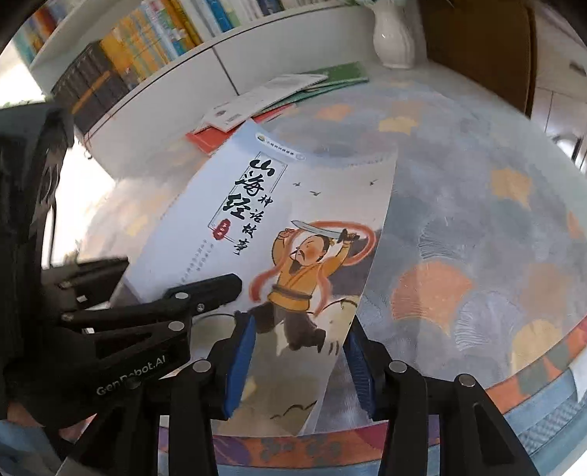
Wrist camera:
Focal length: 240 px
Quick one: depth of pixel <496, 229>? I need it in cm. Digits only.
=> 14.8
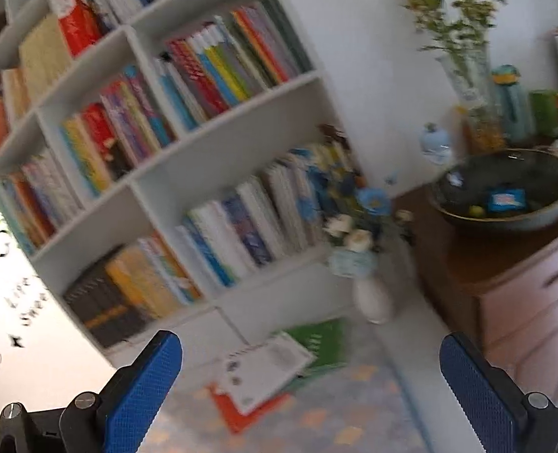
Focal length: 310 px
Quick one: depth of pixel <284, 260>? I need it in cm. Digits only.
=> 79.8
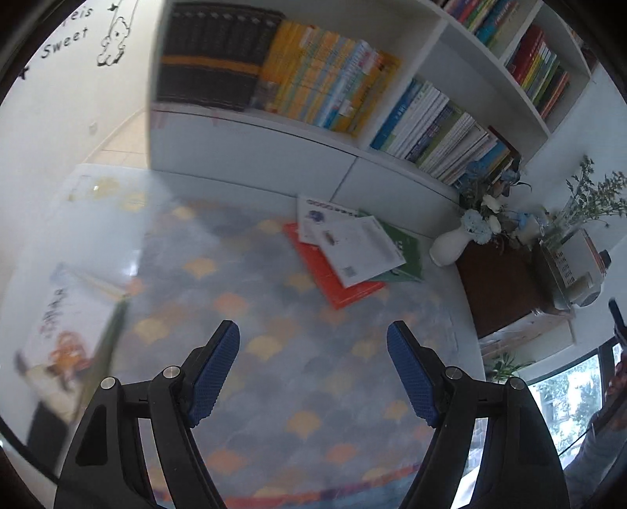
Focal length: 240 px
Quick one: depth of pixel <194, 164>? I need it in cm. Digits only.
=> 48.2
